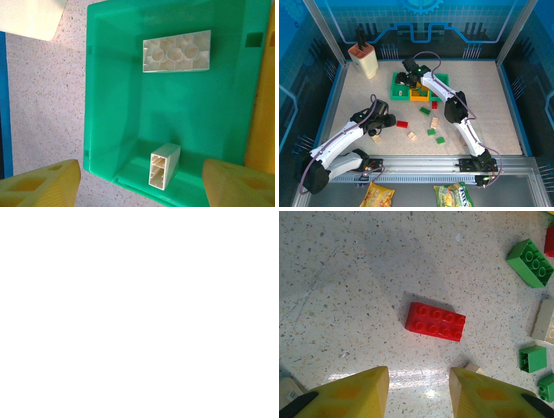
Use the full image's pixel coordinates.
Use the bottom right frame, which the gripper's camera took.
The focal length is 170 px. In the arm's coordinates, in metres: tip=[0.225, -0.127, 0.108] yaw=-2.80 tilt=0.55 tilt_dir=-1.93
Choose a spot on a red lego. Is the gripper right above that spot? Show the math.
Red lego: at (435, 321)
Spot straight below the gripper: (386, 340)
Offset right in the picture ≈ 0.050 m
Offset up in the picture ≈ 0.021 m
Picture right, in the arm's axes = (cos(yaw), sin(yaw)) = (cos(-2.80), sin(-2.80)) = (-0.942, -0.335)
Picture up, in the arm's axes = (-sin(yaw), cos(yaw)) = (0.335, -0.942)
Move = offset right × picture right + offset up × picture up = 0.050 × (-0.942, -0.335) + 0.021 × (0.335, -0.942) = (-0.040, -0.037) m
New position = tip + move = (0.225, -0.127) + (-0.040, -0.037) = (0.185, -0.164) m
Distance to move = √((-0.040)² + (-0.037)²) = 0.054 m
Lined up (within 0.02 m)? 0.054 ≥ 0.02, so no
